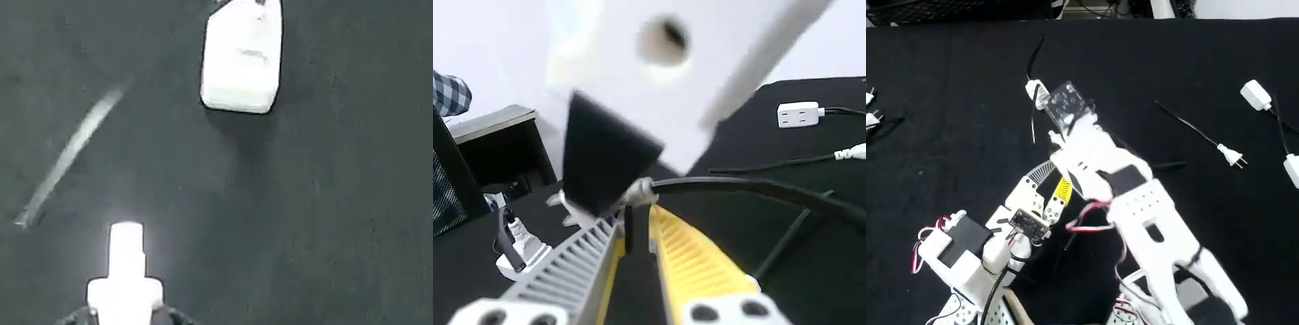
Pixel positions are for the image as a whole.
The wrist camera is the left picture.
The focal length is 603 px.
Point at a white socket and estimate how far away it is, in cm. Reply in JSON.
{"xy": [242, 53], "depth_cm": 22.6}
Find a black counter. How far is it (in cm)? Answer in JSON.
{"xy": [417, 269], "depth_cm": 23.7}
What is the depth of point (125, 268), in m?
0.13
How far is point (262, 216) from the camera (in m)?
0.24
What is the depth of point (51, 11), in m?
0.26
